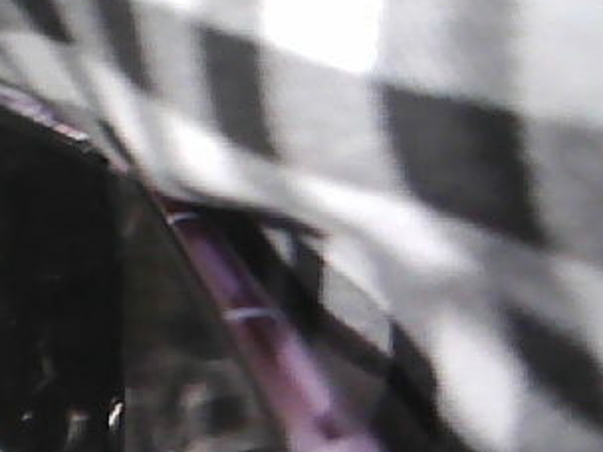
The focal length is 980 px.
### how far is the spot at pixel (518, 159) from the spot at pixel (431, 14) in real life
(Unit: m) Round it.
In the real scene, the spot at pixel (431, 14) and the spot at pixel (518, 159) are separated by 0.01 m, point to point.

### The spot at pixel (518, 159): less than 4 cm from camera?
No.

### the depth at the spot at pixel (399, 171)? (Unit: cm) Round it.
The spot at pixel (399, 171) appears at a camera distance of 7 cm.

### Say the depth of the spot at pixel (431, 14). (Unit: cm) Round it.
The spot at pixel (431, 14) appears at a camera distance of 7 cm.

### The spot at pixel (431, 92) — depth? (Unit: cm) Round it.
The spot at pixel (431, 92) lies at roughly 7 cm from the camera.

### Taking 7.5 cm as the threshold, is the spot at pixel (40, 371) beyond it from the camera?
Yes.

